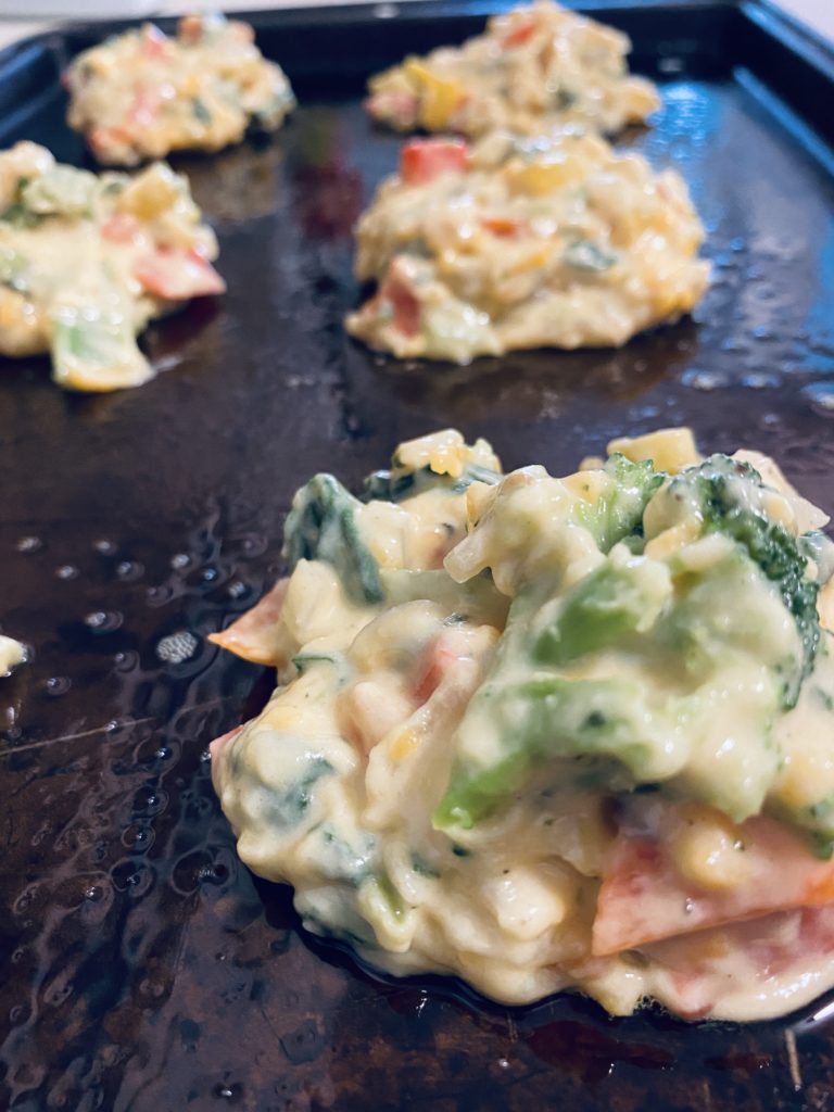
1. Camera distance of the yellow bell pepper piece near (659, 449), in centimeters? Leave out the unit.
20.6
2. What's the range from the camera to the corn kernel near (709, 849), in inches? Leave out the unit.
6.5
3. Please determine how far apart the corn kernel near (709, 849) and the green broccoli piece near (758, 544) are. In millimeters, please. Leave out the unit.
30
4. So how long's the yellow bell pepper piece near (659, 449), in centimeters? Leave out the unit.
1.1
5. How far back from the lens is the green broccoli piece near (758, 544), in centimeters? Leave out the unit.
16.5
